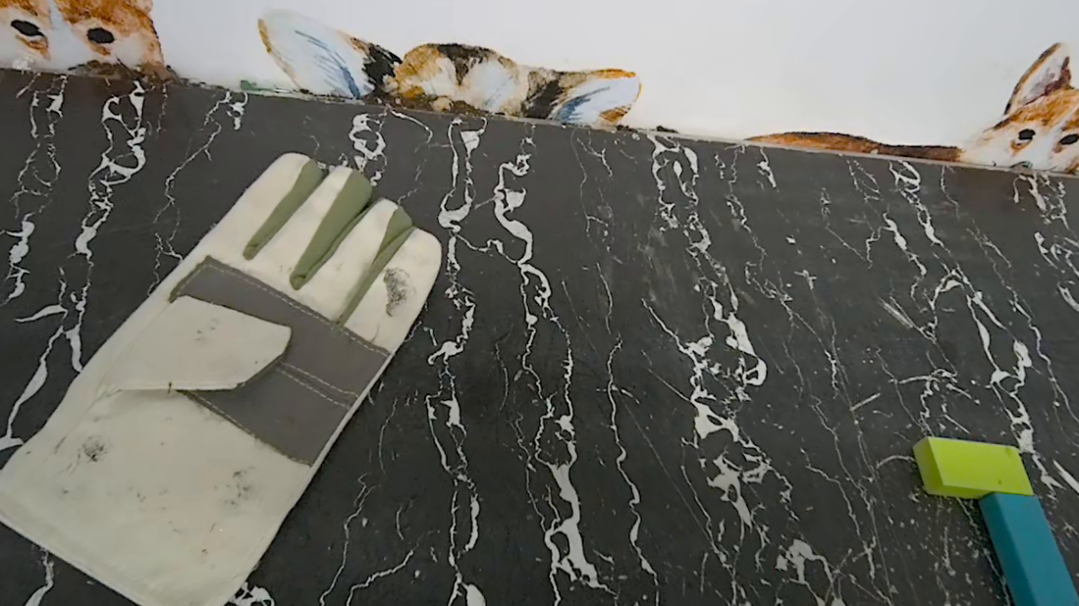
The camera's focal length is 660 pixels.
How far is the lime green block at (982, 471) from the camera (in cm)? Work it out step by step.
Physical size ≈ 6.8 cm
Edge pixels: (918, 464), (1027, 476)
Size in the image = √((1027 − 918)² + (476 − 464)²) = 110 px
Distance = focal length × physical size ÷ size in the image = 660 × 6.8 ÷ 110 = 40.8 cm
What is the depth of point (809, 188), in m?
0.53
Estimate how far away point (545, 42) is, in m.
0.50
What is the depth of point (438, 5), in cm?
47.0
